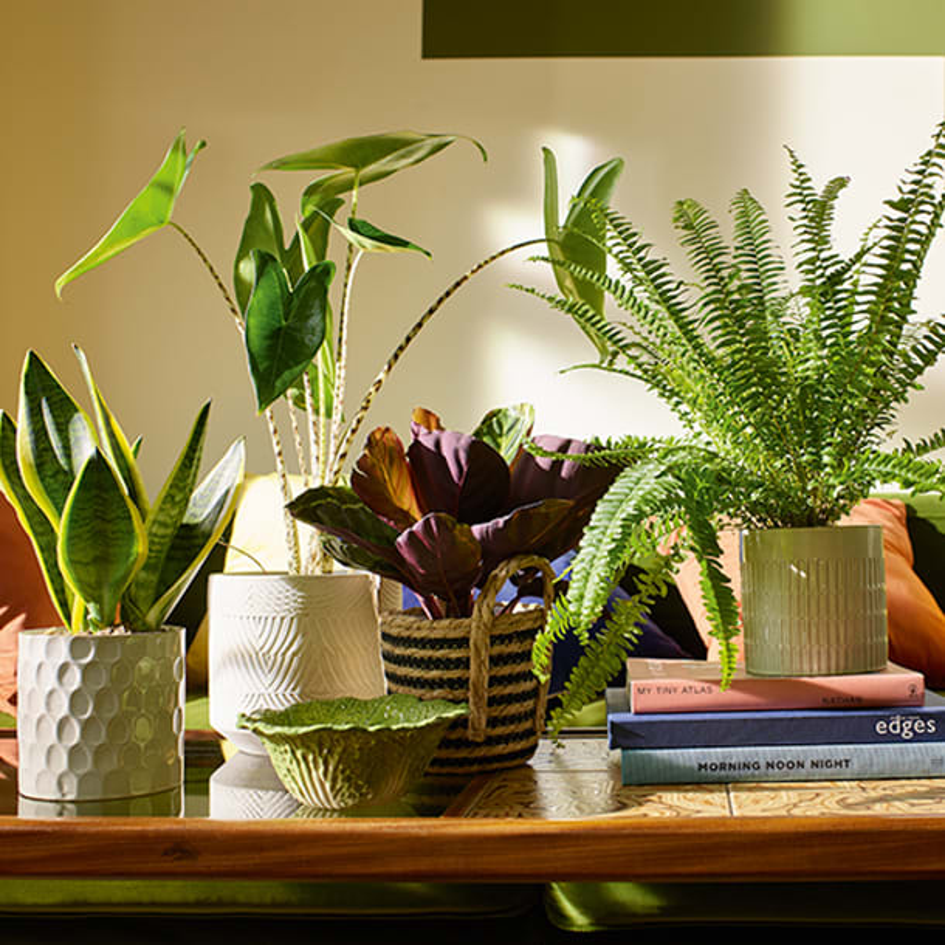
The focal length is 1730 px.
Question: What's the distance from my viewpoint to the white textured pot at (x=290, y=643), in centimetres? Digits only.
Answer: 147.5

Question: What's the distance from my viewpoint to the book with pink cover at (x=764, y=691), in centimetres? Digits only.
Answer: 141.2

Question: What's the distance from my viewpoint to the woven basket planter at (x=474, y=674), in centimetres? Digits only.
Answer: 142.2

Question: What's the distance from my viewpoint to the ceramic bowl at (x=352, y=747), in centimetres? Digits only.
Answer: 130.6

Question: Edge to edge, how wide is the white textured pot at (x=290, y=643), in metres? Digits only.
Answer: 0.155

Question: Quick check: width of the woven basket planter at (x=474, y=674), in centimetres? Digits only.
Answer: 16.3

